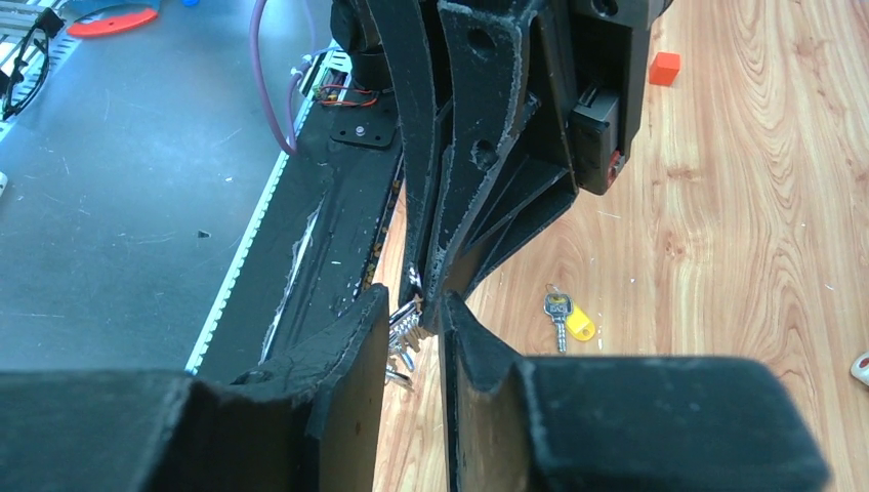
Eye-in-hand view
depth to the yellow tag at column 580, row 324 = 38.7 centimeters.
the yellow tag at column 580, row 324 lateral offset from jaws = Right 13.8 centimeters.
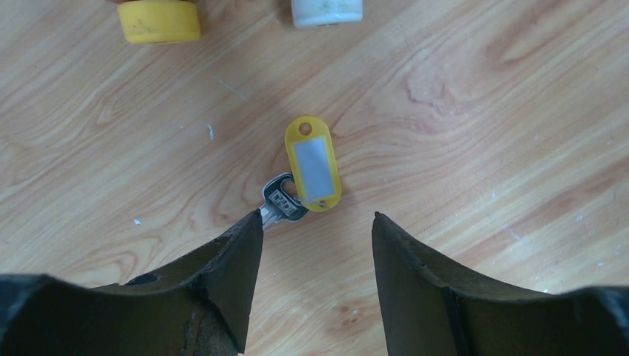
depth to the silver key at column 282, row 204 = 16.4 centimeters.
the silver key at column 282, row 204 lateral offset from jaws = Left 1.8 centimeters.
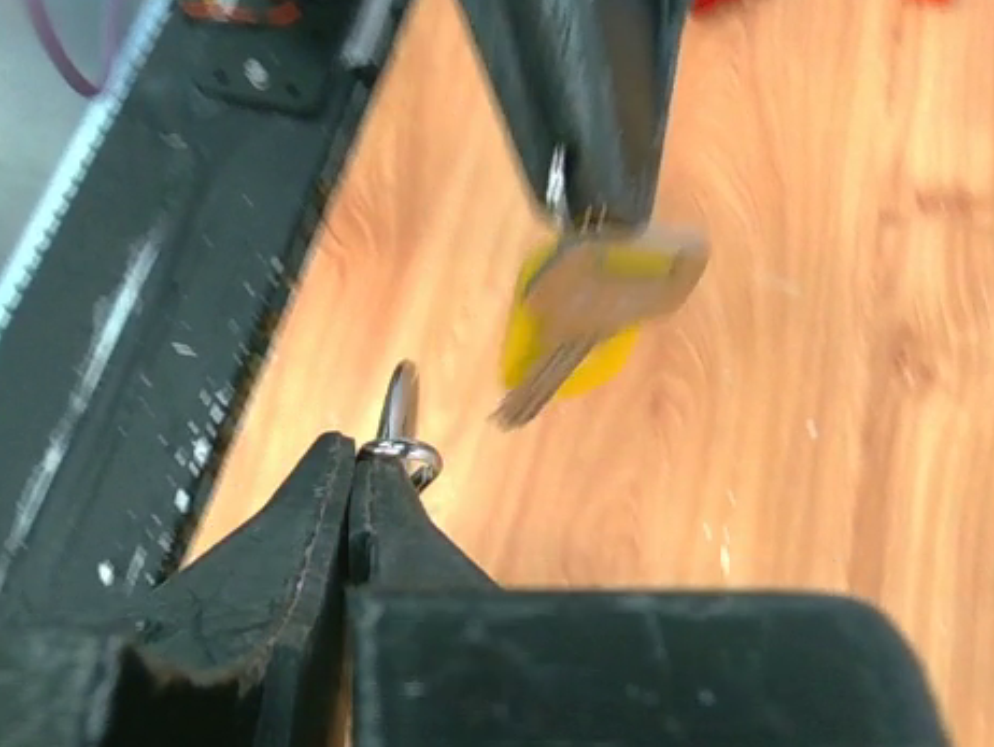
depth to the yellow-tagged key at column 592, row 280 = 12.7 centimeters.
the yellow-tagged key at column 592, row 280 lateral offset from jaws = Right 3.3 centimeters.
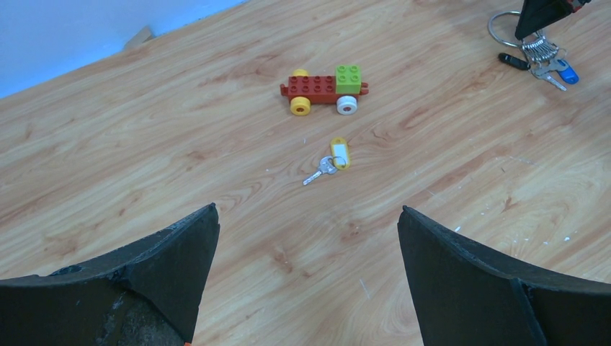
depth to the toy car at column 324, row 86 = 42.2 centimeters.
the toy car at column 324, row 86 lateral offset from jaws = Right 1.9 centimeters.
